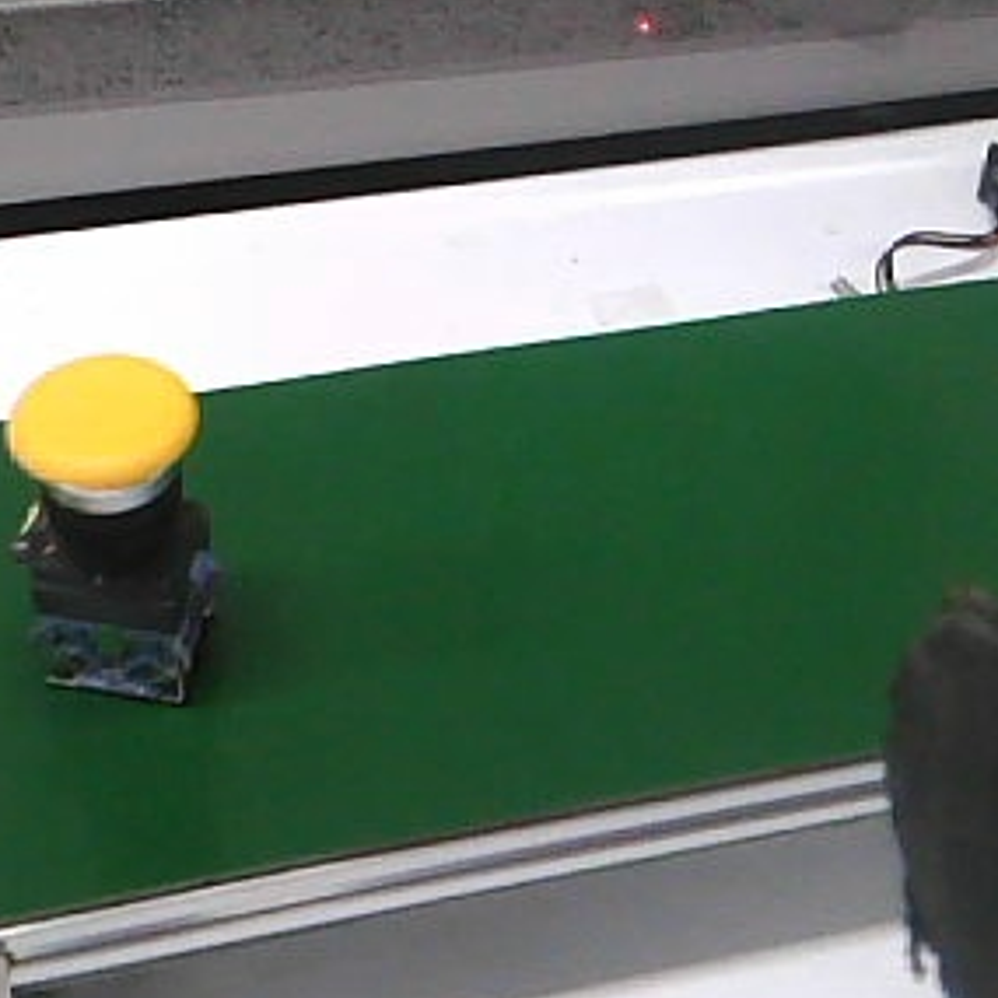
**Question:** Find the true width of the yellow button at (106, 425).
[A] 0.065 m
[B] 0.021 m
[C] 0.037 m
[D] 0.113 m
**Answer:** C

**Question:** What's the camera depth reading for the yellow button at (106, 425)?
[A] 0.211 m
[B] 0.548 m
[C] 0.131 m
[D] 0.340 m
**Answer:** D

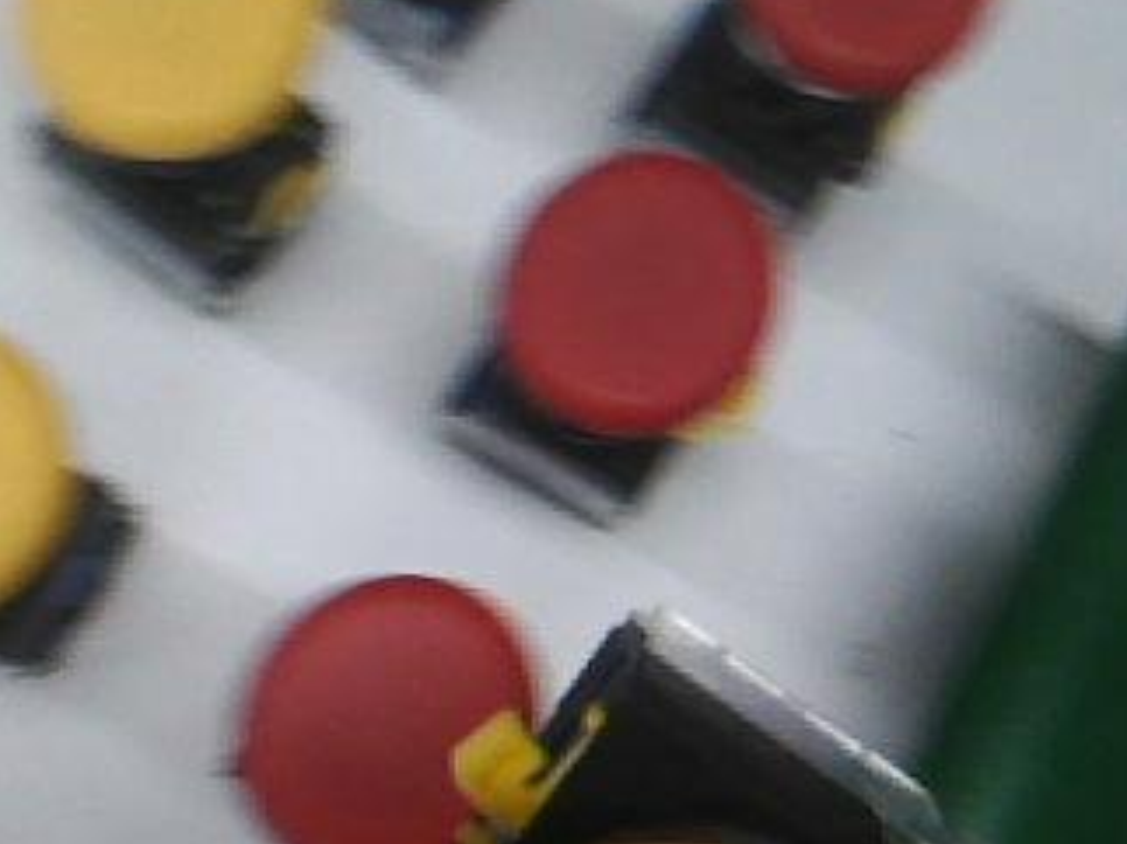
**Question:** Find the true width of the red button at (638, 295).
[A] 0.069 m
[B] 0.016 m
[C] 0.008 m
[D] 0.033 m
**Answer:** D

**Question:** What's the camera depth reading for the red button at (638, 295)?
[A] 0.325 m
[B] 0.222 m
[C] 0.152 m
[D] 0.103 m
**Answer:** B

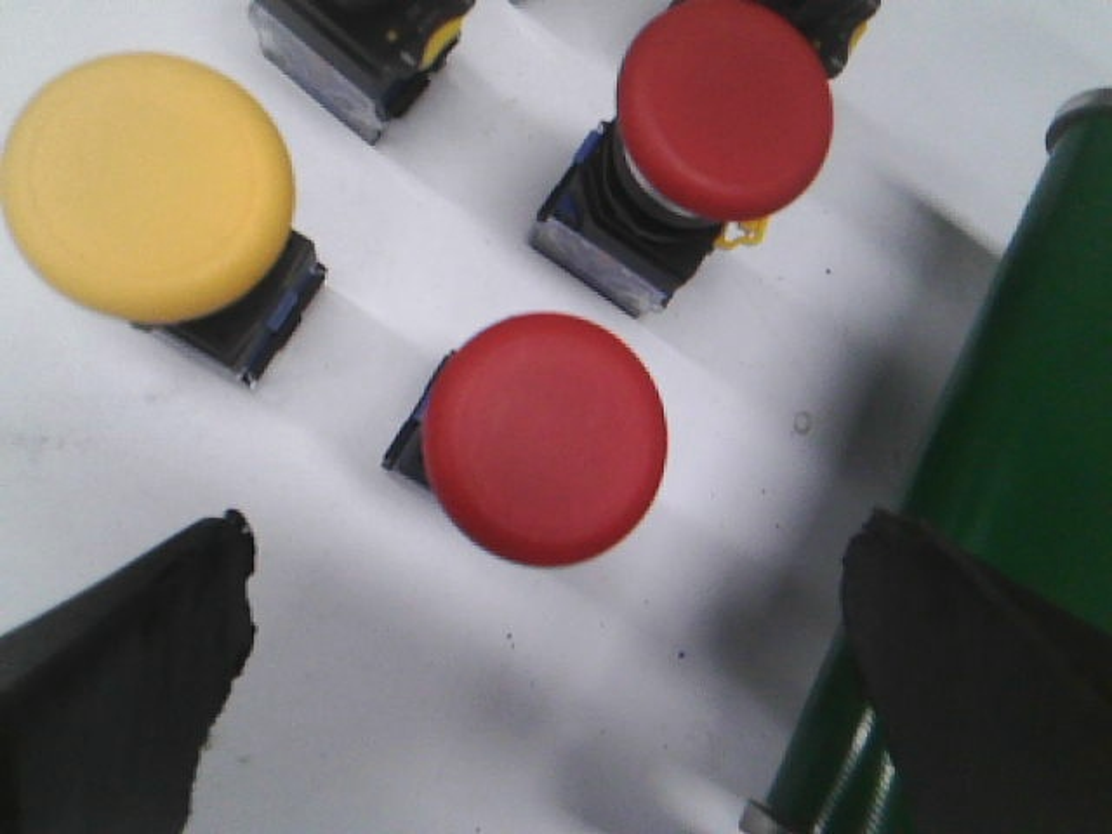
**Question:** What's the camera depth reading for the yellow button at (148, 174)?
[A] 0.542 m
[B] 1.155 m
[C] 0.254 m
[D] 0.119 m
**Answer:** D

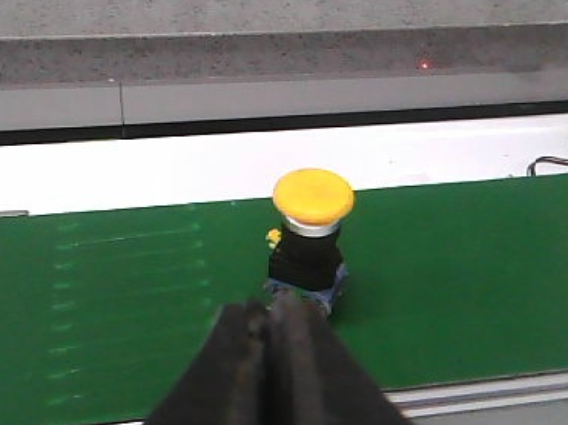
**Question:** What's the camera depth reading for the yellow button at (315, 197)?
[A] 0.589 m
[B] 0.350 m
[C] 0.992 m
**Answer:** B

